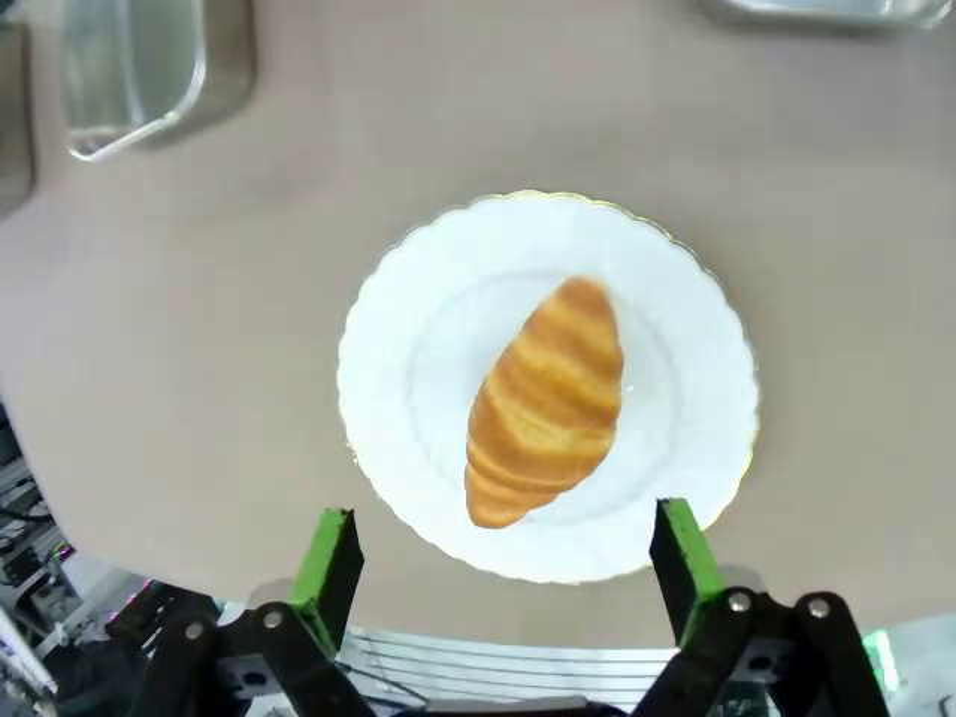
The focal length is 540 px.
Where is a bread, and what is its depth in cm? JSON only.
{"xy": [544, 399], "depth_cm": 23.3}
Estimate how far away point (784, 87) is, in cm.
19.7
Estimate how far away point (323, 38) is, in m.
0.24
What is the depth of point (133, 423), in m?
0.38
